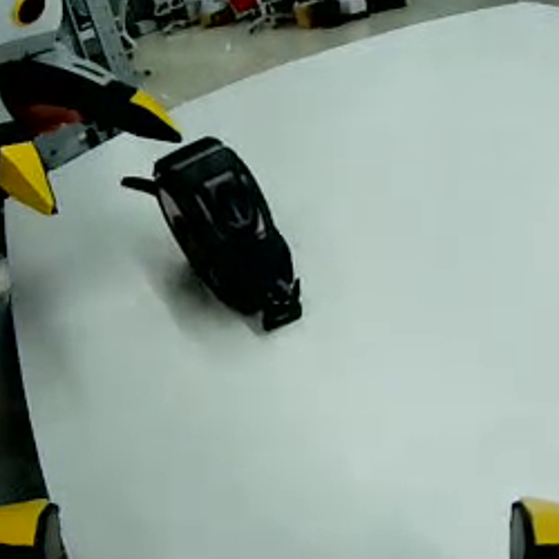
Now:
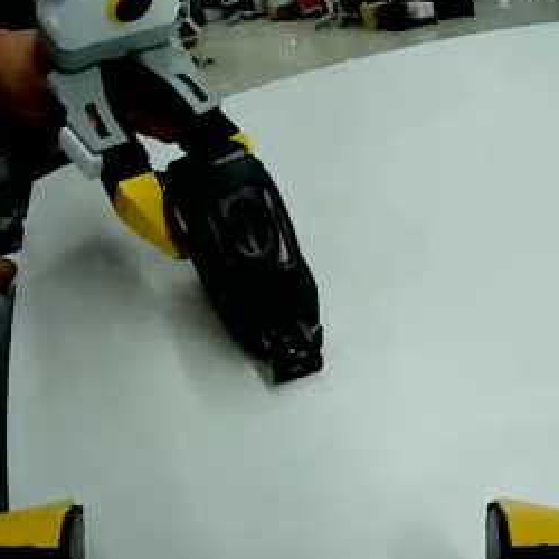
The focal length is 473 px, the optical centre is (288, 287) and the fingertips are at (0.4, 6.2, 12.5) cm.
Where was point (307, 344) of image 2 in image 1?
[288, 296]
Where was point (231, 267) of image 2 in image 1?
[220, 238]
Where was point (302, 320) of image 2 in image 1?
[281, 278]
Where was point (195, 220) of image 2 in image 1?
[186, 201]
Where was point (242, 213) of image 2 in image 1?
[227, 193]
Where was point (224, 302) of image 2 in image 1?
[214, 269]
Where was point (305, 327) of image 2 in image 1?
[283, 283]
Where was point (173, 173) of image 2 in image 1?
[162, 166]
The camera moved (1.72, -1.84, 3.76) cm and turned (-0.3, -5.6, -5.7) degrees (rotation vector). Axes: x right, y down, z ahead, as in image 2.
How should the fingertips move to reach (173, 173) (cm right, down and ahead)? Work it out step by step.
Match in image 1: (162, 166)
Lens distortion: small
Corrected for the turn = (162, 166) rotated by (0.3, 5.6, 5.7) degrees = (223, 156)
Shift in x = 223 − 173 = 50 px
Pixels from centre = 223 − 288 = -65 px
Depth = (focal length × move right − pixels from centre × move ahead) ÷ shift = (473 × 1.72 − (-65) × 3.76) ÷ 50 = (813.56 − (-244.4)) ÷ 50 = 1057.96 ÷ 50 = 21.2 cm
Right of the camera ≈ -5.4 cm
Down from the camera ≈ -5.3 cm
From the fingertips = (right, down, depth) − fingertips = (-5.4, -5.3, 21.2) − (0.4, 6.2, 12.5) = (-5.8, -11.5, 8.7) cm
Between the fingers? no
